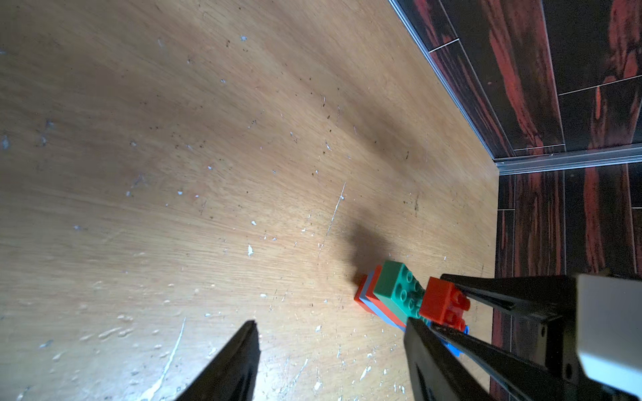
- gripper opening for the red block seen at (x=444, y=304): 0.040 m
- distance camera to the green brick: 0.193 m
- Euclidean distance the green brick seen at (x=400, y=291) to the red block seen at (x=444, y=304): 0.034 m
